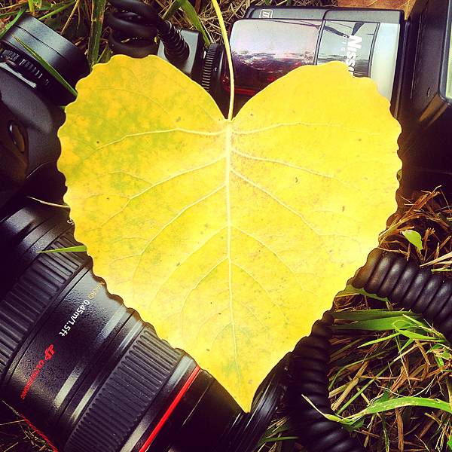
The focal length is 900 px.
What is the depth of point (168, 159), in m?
0.287
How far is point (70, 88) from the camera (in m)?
0.377
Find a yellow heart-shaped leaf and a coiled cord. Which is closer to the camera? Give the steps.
Yellow heart-shaped leaf: at (227, 203), depth ≈ 28.7 cm
Coiled cord: at (316, 394), depth ≈ 38.0 cm
Depths: 28.7 < 38.0
Closer: yellow heart-shaped leaf
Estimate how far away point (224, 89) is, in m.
0.374
